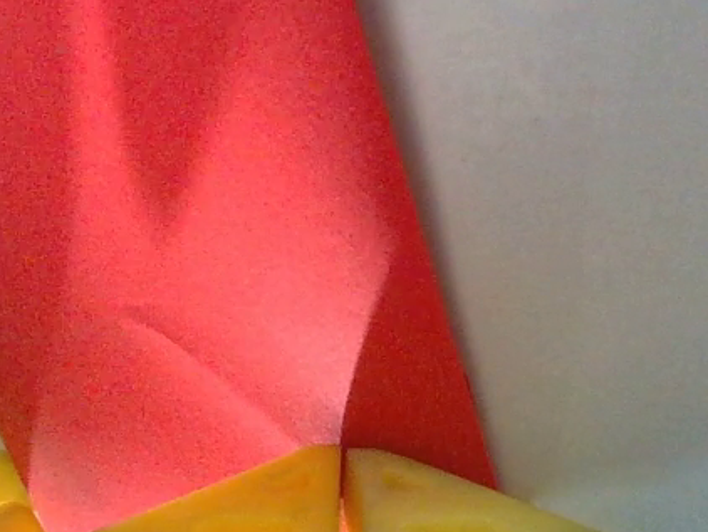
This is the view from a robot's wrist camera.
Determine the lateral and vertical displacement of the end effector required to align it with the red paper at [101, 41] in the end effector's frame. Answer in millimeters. 32 millimeters to the left and 58 millimeters up.
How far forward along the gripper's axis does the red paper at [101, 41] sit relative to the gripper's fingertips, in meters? Approx. 0.015 meters.
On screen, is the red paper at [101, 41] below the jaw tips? No.
